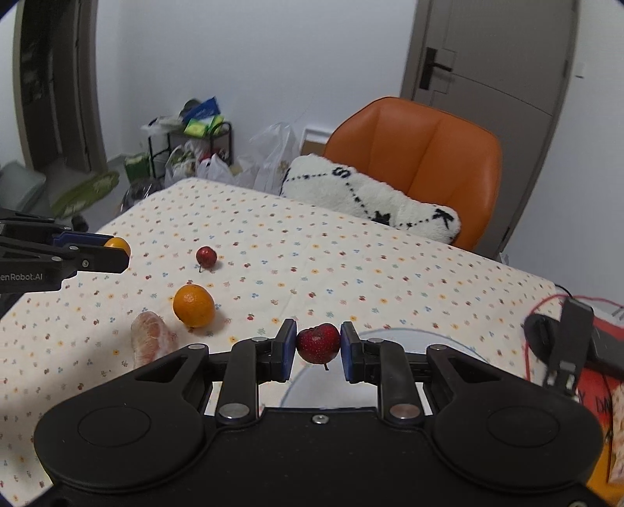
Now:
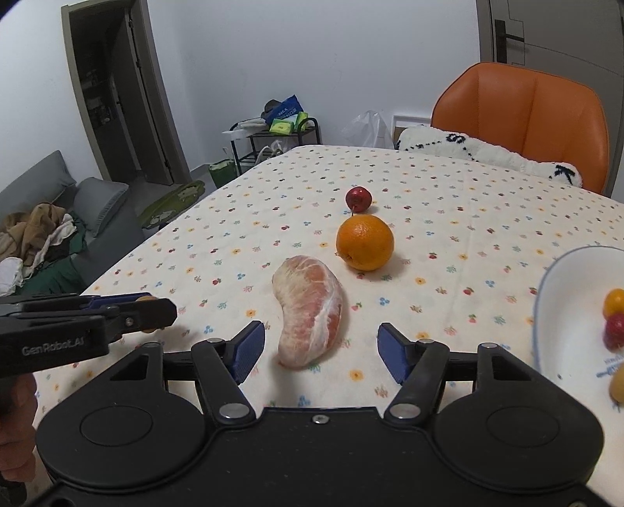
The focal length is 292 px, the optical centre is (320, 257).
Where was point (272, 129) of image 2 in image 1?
[187, 130]
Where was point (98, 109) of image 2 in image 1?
[32, 84]
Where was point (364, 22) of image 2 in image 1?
[296, 33]
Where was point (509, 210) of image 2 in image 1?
[341, 272]
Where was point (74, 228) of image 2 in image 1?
out of view
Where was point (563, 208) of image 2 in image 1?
[406, 269]
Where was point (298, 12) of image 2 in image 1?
[236, 14]
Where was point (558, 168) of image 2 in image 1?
[437, 212]
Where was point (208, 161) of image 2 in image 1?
[126, 152]
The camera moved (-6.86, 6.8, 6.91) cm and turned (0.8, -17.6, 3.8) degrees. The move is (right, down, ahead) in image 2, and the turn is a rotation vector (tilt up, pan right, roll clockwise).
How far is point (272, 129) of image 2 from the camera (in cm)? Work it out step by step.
Match in image 1: (187, 130)
Lens distortion: too large to triangulate
Depth by eye ~ 167.8 cm
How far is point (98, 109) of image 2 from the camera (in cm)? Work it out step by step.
Match in image 1: (32, 84)
Lens distortion: too large to triangulate
Depth by eye ~ 259.0 cm
